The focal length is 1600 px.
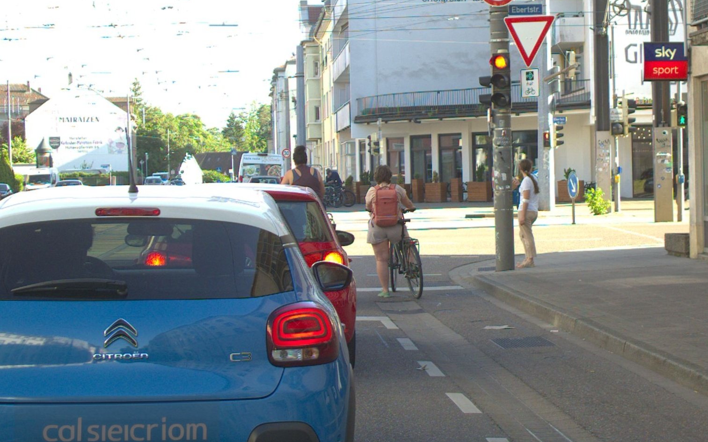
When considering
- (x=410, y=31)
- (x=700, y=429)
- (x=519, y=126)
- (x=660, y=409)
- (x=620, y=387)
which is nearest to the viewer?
(x=700, y=429)

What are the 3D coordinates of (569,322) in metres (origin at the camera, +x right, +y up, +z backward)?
(2.13, -1.00, -15.88)

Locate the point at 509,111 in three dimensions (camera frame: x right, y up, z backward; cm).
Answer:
(635, 445, -6546)

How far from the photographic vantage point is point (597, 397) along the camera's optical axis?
1105 cm

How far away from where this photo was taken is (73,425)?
5.57 meters

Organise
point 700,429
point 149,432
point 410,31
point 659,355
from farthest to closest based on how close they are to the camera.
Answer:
1. point 410,31
2. point 659,355
3. point 700,429
4. point 149,432

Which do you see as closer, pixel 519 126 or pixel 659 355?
pixel 659 355

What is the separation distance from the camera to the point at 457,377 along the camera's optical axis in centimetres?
1233

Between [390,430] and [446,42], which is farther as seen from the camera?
[446,42]

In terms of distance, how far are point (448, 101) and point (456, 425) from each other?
64569mm

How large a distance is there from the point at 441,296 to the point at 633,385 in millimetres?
9003

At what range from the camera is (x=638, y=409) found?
10416mm

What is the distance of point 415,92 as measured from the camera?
73820 millimetres

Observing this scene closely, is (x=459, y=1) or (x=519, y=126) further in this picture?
(x=459, y=1)

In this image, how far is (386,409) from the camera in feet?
35.0

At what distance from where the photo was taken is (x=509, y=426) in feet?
32.7

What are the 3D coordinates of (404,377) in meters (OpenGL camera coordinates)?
(0.39, -1.19, -12.32)

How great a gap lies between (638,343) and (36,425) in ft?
27.3

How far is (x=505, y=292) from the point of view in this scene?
2014cm

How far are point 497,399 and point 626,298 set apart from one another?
626 cm

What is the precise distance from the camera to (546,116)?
6806 cm

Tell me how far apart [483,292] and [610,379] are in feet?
29.6

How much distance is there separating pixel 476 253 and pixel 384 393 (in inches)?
683
